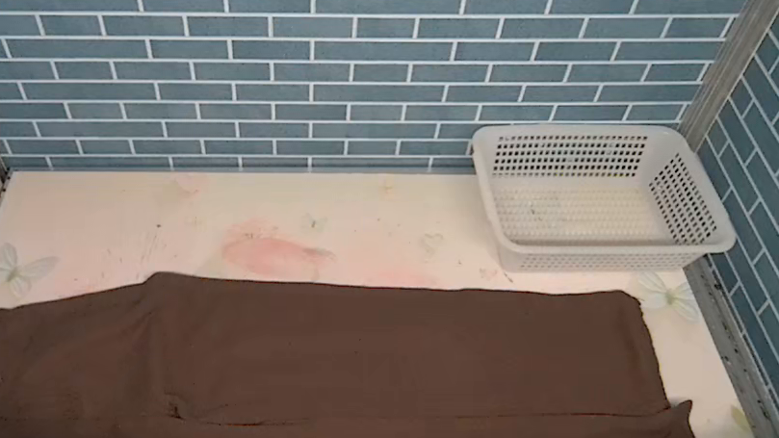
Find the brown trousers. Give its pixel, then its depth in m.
(184, 432), 0.909 m
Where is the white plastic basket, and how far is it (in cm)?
(558, 197), 120.0 cm
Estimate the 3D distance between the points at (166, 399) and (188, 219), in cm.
34.2
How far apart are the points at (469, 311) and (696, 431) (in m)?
0.331
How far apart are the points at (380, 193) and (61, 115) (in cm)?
55.1
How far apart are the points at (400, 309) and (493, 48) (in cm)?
42.1
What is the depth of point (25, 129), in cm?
120.4
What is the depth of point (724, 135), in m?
1.130
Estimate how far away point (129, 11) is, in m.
1.028
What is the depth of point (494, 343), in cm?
99.9
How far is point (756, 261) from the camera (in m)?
1.050
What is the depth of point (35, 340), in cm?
99.8
